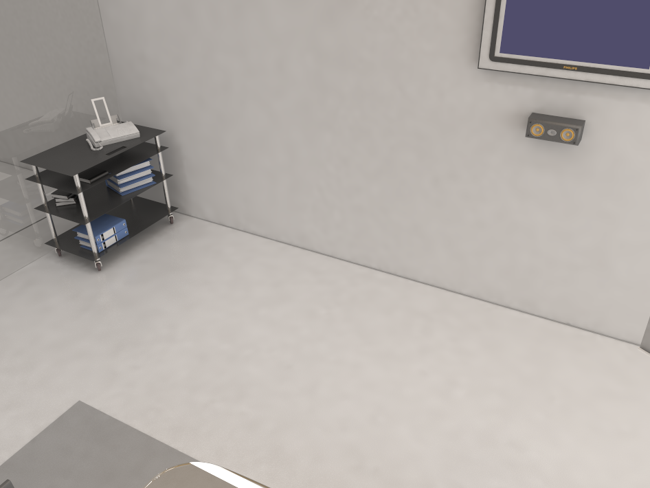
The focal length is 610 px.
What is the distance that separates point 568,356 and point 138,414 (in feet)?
8.78

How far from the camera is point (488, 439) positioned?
11.0ft

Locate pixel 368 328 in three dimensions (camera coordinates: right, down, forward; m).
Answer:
(0.30, 0.58, 4.16)

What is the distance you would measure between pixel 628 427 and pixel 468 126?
1976 mm

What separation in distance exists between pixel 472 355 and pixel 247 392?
1.45m

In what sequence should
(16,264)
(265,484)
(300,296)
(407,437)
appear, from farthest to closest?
(16,264) → (300,296) → (407,437) → (265,484)

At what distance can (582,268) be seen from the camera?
3.92m

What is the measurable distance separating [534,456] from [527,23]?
2.34 meters

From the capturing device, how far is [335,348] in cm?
400

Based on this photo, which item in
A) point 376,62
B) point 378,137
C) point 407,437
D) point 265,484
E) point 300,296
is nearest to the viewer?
point 265,484

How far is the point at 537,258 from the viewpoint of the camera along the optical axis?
13.3 ft

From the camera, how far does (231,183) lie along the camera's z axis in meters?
5.13

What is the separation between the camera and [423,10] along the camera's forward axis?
3.65 m

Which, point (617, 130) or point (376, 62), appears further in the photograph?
point (376, 62)

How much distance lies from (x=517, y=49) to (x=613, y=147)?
2.57ft

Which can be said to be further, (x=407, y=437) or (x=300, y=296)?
(x=300, y=296)

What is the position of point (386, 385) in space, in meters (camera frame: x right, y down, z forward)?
(0.37, 0.86, 3.70)

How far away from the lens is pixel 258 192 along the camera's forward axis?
502 cm

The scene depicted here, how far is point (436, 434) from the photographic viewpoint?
3378 millimetres

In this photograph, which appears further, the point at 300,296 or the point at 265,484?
the point at 300,296

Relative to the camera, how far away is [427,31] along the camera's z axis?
3701mm

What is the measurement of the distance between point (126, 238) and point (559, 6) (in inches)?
141

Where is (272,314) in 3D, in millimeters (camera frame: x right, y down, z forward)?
(-373, 499, 4314)
